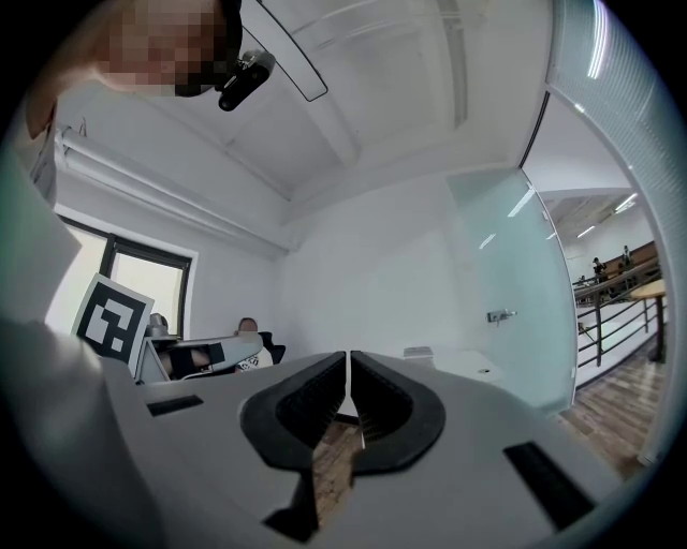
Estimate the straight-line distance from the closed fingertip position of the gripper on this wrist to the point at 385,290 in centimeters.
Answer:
107.6

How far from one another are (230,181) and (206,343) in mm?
1955

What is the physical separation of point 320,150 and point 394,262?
4.956ft

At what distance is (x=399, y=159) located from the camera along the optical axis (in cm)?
122.7

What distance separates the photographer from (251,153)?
1448 mm

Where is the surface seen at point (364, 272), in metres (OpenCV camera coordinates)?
(0.145, -0.010, 1.235)

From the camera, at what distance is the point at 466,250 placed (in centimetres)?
91.0

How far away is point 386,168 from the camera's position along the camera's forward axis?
1.273 metres

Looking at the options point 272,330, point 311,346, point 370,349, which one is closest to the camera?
point 370,349

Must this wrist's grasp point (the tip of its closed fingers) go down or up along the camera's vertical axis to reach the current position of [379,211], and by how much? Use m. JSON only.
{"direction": "up", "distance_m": 0.557}

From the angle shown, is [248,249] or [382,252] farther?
[248,249]

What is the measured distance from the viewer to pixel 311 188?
1694 mm

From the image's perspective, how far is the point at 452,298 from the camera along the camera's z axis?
0.921 meters

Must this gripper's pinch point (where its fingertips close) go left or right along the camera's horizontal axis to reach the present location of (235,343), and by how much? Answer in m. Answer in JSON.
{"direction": "left", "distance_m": 0.106}

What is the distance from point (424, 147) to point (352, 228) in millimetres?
992

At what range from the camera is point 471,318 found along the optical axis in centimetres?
84.4

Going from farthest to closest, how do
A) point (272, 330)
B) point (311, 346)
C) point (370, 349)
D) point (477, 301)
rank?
point (272, 330) → point (311, 346) → point (370, 349) → point (477, 301)

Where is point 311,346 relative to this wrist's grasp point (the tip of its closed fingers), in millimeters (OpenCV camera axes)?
(-297, 603, 1270)

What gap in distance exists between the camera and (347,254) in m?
1.329

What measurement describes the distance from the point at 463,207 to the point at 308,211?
4.640 ft

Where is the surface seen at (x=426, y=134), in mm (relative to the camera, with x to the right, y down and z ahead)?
(757, -1307, 1140)

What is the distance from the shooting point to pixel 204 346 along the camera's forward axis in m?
0.112

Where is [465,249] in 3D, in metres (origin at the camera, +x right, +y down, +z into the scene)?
(0.782, -0.163, 0.915)

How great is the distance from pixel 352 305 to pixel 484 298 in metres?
0.918

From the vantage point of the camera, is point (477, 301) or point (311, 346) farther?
point (311, 346)

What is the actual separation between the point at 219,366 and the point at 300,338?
4.812 feet
